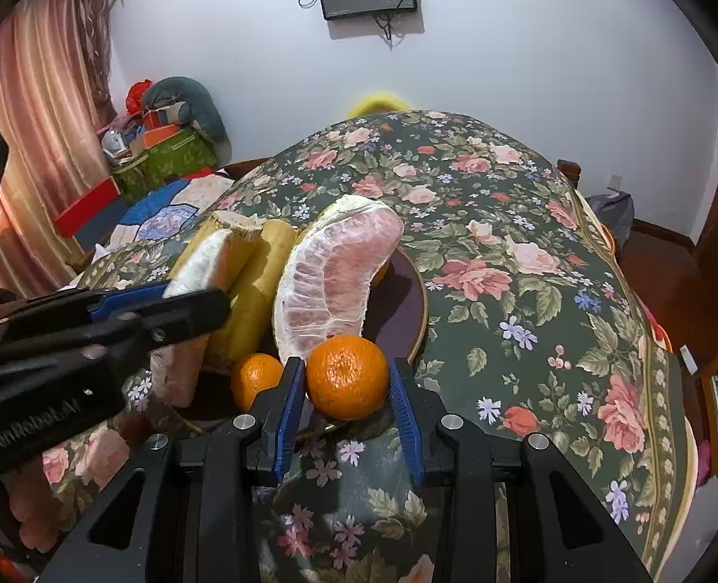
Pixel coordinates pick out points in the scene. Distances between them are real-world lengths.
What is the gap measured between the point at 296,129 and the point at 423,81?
67.7 centimetres

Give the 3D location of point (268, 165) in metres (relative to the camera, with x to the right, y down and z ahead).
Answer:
(-0.186, -0.265, 0.551)

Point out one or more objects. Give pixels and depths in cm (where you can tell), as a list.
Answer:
- pink curtain (40, 139)
- mandarin (348, 377): 10.9 cm

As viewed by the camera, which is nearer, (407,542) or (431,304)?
(407,542)

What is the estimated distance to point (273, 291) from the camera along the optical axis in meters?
0.170

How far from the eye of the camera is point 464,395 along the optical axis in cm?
14.6

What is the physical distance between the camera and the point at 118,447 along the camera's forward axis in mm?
128

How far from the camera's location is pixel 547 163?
0.387m

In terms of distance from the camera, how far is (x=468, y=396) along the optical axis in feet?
0.478

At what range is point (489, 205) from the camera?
30.1cm

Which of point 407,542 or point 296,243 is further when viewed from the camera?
point 296,243

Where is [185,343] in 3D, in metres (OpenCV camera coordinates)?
(-0.076, 0.023, 0.111)

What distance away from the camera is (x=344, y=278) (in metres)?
0.153

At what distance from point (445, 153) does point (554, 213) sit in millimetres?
201

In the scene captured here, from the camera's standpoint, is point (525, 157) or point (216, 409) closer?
point (216, 409)

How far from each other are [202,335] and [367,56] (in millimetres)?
1380

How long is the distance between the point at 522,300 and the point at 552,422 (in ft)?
0.292

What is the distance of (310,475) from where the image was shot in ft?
0.394
